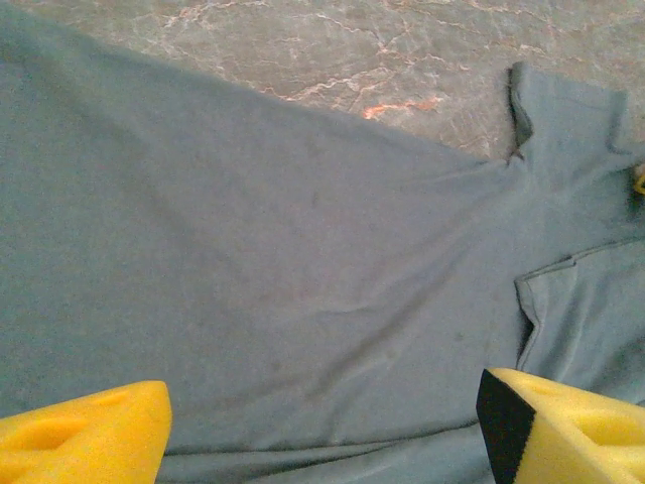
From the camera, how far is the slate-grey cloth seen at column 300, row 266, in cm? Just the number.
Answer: 25.5
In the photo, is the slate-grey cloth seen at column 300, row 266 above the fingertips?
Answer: yes
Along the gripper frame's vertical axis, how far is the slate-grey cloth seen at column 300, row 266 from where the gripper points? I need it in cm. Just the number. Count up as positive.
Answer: -5.3
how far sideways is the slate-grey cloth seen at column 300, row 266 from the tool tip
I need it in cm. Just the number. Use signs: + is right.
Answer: -1.4
